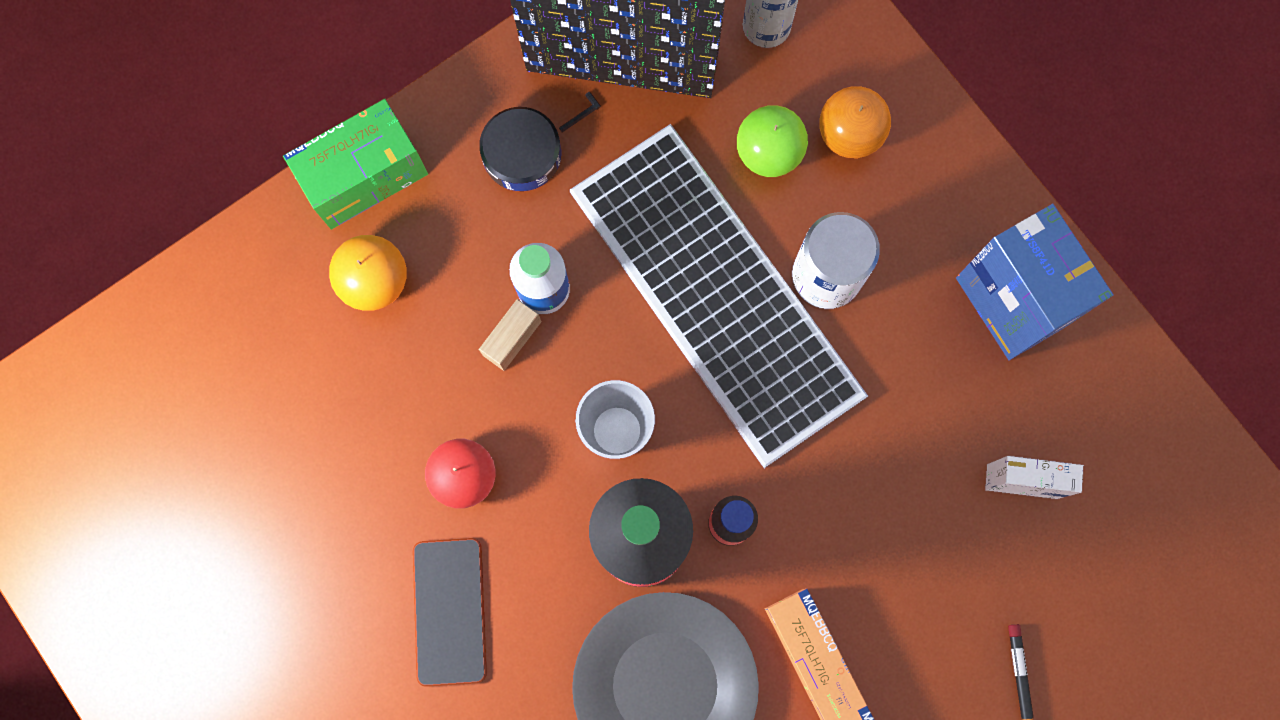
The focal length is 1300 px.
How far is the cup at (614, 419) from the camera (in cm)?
128.3
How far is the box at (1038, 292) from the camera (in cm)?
120.7
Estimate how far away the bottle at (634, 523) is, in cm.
107.7
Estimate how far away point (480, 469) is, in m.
1.277
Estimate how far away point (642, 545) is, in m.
1.030
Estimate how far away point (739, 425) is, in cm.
132.7
